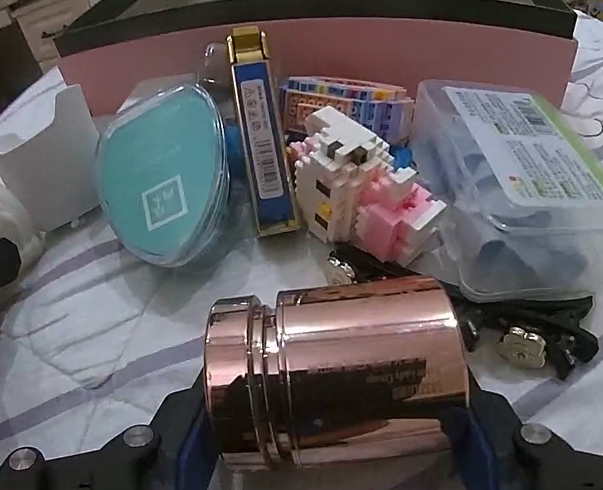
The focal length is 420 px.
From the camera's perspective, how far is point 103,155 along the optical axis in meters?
0.151

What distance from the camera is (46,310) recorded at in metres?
0.143

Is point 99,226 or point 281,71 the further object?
point 281,71

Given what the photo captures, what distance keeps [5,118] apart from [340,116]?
0.933 ft

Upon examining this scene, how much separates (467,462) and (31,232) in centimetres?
18.1

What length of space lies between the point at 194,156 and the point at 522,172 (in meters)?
0.107

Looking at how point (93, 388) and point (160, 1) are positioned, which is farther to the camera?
point (160, 1)

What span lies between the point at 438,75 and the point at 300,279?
11.9 centimetres

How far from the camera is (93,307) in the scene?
0.141 metres

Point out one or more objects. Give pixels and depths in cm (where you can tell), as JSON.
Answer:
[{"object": "blue-and-gold pack", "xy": [259, 140], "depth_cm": 14.4}, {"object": "rose-gold cylinder", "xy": [333, 375], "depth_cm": 8.3}, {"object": "teal oval case", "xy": [166, 180], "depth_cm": 13.8}, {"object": "clear lidded container", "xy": [522, 187]}, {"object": "white holder", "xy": [44, 168], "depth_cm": 14.7}]

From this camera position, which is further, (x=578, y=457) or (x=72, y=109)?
(x=72, y=109)

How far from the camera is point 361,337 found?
0.086m

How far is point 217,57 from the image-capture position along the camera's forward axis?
0.546ft

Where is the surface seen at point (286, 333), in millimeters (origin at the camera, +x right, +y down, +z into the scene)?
(-3, 19, 88)

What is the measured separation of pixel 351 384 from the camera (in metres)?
0.082

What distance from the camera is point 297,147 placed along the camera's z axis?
14.3cm

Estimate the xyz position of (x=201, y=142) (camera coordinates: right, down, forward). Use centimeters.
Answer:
(-3.6, -3.6, 14.1)

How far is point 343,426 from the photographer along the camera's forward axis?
0.082m
